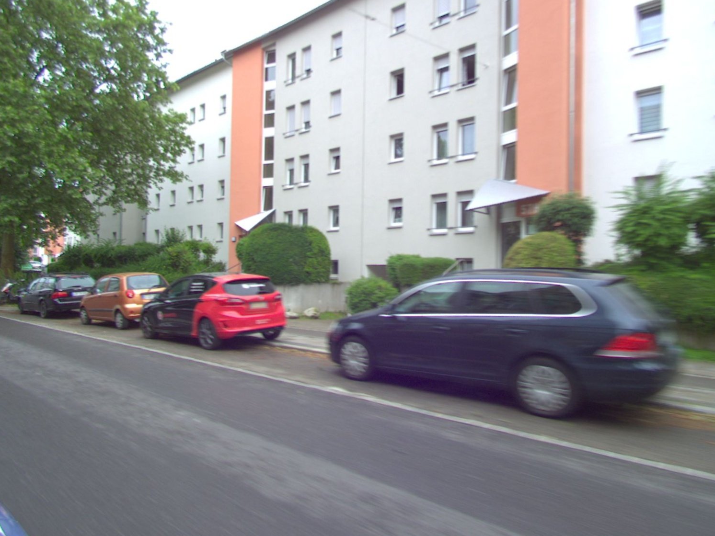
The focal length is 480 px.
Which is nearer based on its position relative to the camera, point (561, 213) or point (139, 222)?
point (561, 213)

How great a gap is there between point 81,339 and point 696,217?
45.8ft

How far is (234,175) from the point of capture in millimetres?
26247

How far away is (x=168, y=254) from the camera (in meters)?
24.6

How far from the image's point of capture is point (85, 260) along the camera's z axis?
34.5 meters

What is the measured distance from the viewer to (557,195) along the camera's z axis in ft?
47.8

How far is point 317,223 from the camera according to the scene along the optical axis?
23.0 m

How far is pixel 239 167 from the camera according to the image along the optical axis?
26.1m

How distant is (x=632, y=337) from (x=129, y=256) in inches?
1180

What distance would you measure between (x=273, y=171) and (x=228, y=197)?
384cm

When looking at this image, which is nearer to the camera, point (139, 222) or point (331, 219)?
point (331, 219)

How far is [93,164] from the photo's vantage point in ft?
76.8

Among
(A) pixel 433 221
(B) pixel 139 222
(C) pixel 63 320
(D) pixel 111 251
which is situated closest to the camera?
(C) pixel 63 320

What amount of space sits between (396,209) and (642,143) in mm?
9241

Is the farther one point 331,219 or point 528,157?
point 331,219

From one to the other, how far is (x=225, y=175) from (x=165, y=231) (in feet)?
27.1

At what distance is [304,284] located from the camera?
19486mm

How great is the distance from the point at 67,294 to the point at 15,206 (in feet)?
23.4

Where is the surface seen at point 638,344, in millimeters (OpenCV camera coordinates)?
(2552, 674, 4346)

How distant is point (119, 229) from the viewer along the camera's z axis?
3834cm

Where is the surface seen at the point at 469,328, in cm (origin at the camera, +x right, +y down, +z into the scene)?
(125, 65, 532)

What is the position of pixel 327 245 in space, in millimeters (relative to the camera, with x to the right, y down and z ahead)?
(-1265, -916, 20283)

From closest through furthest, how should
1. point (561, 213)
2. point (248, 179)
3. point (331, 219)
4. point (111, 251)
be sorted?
point (561, 213) → point (331, 219) → point (248, 179) → point (111, 251)
